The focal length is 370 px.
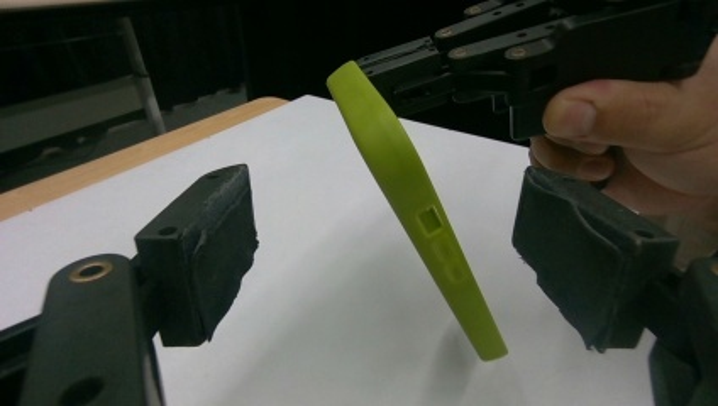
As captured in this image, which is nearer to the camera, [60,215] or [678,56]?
[678,56]

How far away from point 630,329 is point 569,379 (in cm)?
17.4

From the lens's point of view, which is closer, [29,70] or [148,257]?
[148,257]

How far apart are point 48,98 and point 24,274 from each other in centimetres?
155.6

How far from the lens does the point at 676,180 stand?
15.4 cm

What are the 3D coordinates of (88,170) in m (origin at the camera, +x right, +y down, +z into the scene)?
(-0.326, -0.041, 0.442)

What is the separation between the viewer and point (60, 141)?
1783 millimetres

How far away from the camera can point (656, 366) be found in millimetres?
69

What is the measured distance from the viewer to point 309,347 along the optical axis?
230 mm

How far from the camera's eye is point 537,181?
9.5 cm

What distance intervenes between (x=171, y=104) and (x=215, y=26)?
1.785ft

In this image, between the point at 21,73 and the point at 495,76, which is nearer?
the point at 495,76

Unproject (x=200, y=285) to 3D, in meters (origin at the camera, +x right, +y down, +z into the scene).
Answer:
(-0.034, 0.017, 0.078)

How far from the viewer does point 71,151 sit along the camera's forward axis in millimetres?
1815

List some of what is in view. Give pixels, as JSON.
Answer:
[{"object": "case", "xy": [407, 210]}]

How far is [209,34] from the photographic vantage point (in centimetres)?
220.3

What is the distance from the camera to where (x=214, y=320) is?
0.09 m

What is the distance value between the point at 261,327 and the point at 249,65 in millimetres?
1357
